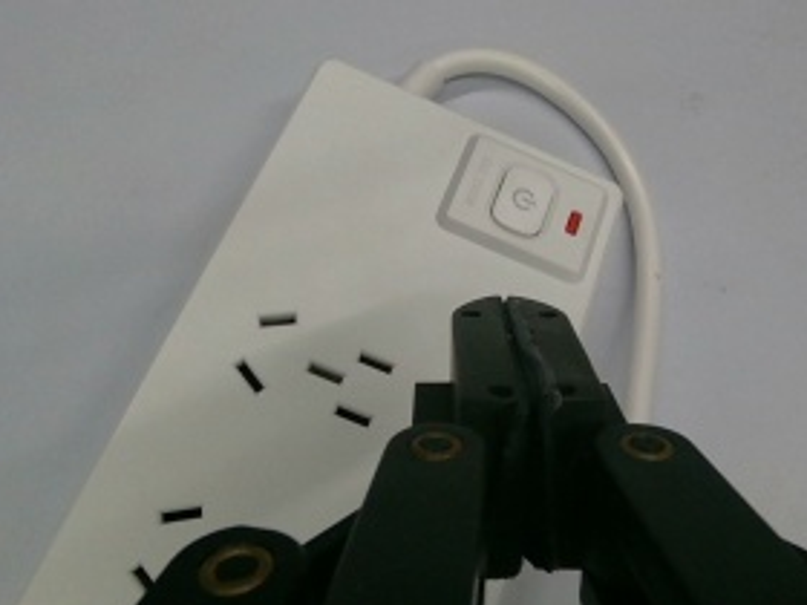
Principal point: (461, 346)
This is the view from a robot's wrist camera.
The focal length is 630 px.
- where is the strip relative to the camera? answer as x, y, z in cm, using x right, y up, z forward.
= (-3.8, -1.5, 13.2)
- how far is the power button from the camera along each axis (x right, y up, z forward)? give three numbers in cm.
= (1.4, 3.6, 15.5)
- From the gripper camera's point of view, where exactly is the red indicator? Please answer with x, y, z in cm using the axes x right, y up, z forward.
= (2.8, 3.1, 15.7)
